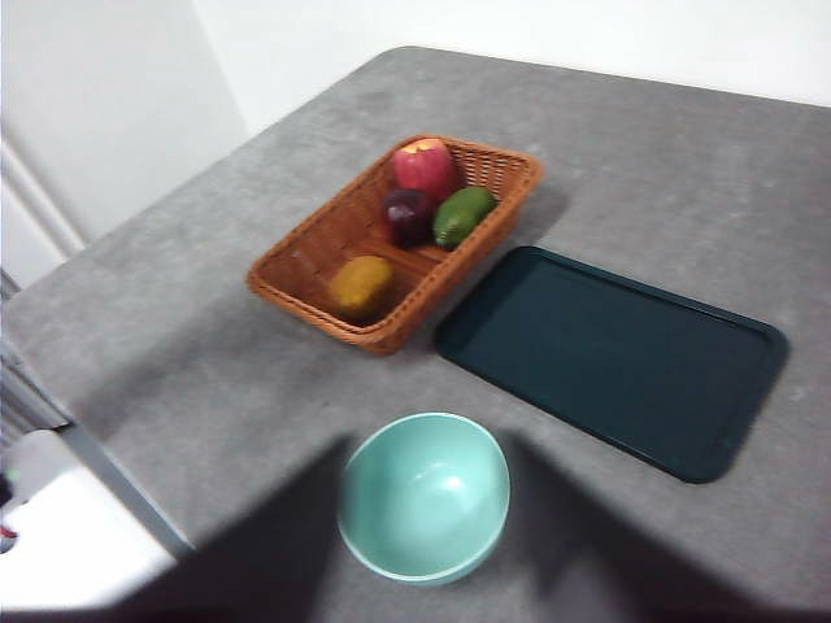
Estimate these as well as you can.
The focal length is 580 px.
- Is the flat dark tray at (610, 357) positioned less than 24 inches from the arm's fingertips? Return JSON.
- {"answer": true}
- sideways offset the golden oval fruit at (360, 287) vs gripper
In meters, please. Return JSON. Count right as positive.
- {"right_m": -0.061}
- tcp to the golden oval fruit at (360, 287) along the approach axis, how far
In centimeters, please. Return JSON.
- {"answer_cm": 41.2}
